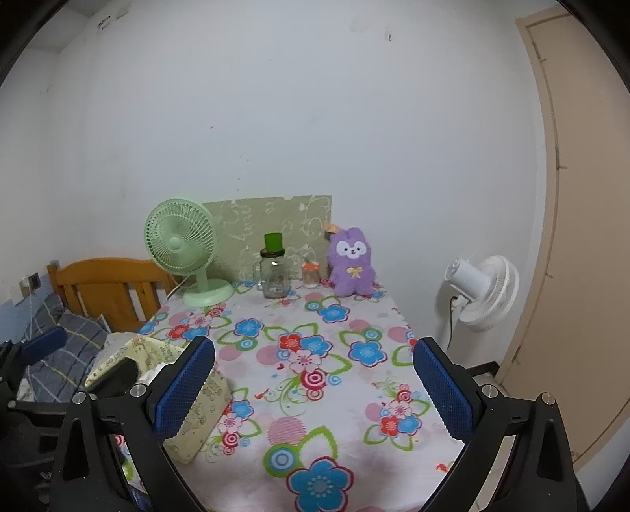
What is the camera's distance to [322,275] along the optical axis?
0.856m

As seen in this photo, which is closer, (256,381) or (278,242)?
(256,381)

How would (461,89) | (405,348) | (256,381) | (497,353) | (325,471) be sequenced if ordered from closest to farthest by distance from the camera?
1. (325,471)
2. (256,381)
3. (405,348)
4. (461,89)
5. (497,353)

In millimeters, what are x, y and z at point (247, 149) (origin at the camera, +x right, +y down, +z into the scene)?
(-211, -390, 695)

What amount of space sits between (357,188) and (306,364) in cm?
57.1

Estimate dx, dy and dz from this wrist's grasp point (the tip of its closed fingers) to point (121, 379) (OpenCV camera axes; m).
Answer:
(-0.113, 0.028, -0.032)

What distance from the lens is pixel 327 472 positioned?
240mm

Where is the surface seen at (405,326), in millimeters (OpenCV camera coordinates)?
(228, 140, 557)

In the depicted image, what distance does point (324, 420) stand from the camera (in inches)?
12.96

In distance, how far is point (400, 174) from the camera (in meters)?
0.743

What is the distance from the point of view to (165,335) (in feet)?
1.739

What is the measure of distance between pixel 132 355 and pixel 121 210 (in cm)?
69.0

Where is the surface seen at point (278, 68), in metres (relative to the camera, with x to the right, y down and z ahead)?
(-0.113, -0.665, 0.589)

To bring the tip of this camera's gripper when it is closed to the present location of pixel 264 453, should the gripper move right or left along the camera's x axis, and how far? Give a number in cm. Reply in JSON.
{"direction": "left", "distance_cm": 7.0}

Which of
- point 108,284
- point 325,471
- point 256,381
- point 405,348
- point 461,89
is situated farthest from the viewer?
point 108,284

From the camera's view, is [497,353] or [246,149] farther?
[497,353]

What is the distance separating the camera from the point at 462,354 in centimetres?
105.7

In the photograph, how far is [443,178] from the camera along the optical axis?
2.453ft

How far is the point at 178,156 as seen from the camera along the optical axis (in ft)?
2.229

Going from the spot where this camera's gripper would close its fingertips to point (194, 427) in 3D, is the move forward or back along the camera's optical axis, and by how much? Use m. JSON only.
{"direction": "forward", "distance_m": 0.122}

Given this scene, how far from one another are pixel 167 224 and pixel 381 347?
1.969ft

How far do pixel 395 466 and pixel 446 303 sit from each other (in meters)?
0.844

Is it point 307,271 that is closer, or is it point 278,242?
point 278,242

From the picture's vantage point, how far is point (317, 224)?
0.797 metres

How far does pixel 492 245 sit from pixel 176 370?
1.145m

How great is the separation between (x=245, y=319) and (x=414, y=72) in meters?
0.995

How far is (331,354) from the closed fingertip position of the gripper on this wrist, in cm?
38.1
